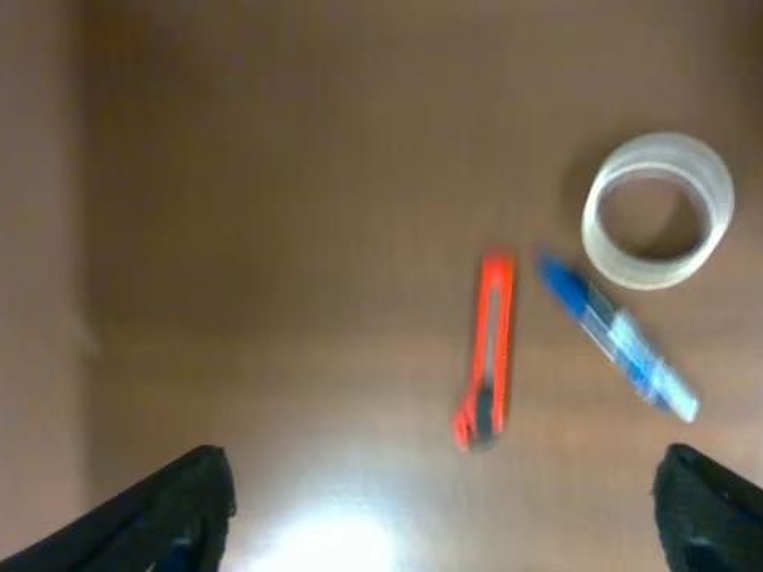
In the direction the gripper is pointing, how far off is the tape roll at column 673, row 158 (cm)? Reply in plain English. In the gripper's forward direction, the gap from the tips to the tape roll at column 673, row 158 measures 31.2 cm.
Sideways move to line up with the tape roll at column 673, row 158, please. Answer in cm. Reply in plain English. The lateral move that lines the hand up with the tape roll at column 673, row 158 is 16.5 cm right.
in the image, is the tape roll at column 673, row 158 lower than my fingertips No.
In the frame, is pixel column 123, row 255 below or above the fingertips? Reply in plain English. In the frame, pixel column 123, row 255 is above the fingertips.
